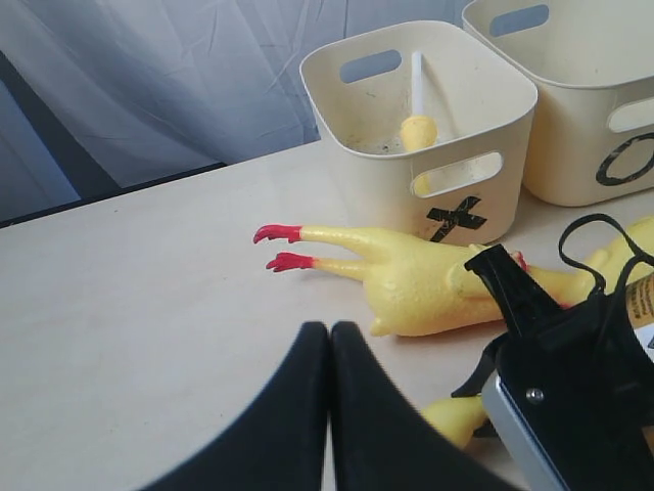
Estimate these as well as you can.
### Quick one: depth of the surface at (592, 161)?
The scene depth at the surface at (592, 161) is 0.464 metres.

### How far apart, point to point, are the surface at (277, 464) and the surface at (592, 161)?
Going straight from the surface at (277, 464) to the surface at (592, 161) covers 0.479 metres.

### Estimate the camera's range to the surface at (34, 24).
The surface at (34, 24) lies at roughly 0.749 metres from the camera.

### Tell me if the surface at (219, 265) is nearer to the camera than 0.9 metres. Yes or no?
Yes.

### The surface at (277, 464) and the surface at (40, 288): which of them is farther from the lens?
Seen from the camera, of the surface at (277, 464) and the surface at (40, 288) the further one is the surface at (40, 288).

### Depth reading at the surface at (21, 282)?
From the viewpoint of this photo, the surface at (21, 282) is 0.584 metres away.

